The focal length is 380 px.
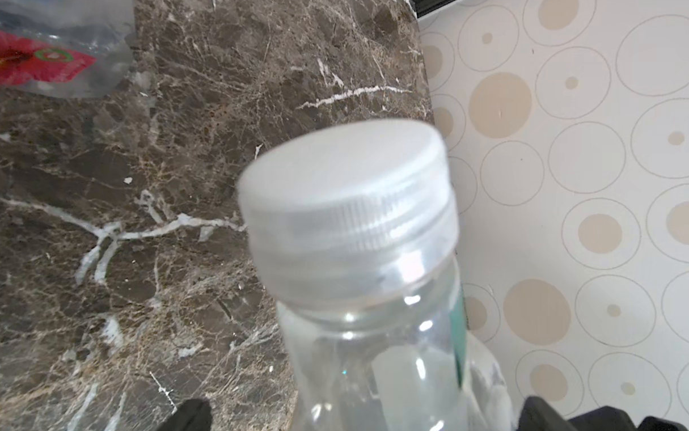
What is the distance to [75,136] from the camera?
20.4 cm

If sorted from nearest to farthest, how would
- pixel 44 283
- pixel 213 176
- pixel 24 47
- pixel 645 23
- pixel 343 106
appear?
pixel 24 47
pixel 44 283
pixel 213 176
pixel 343 106
pixel 645 23

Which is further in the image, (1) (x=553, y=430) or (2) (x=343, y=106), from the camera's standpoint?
(2) (x=343, y=106)

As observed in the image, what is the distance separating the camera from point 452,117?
27.06 inches

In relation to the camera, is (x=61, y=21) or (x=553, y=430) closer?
(x=553, y=430)

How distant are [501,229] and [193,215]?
0.549 meters

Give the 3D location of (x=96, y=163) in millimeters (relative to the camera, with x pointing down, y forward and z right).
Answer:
(-26, 210, -133)

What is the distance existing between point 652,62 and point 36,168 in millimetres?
694

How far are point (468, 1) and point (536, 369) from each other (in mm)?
608

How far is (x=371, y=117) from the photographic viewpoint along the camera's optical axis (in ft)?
1.498

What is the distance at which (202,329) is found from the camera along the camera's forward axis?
0.246 meters

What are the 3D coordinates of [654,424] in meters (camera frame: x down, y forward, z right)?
(0.078, 0.150, 0.125)

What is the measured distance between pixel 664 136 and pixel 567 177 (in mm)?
131

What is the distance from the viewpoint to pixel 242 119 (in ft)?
0.968

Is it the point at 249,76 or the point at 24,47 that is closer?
the point at 24,47

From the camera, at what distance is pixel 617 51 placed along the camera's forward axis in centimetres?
53.6

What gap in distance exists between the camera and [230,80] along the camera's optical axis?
0.290 m

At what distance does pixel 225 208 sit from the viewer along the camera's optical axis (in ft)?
0.894

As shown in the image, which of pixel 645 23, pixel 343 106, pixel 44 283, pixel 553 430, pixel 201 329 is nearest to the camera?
pixel 553 430

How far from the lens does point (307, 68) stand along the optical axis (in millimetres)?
370

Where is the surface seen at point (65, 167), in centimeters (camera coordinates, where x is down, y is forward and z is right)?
(-2.3, 19.8, -14.0)

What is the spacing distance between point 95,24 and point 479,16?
0.640 meters

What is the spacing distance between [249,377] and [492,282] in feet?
1.703
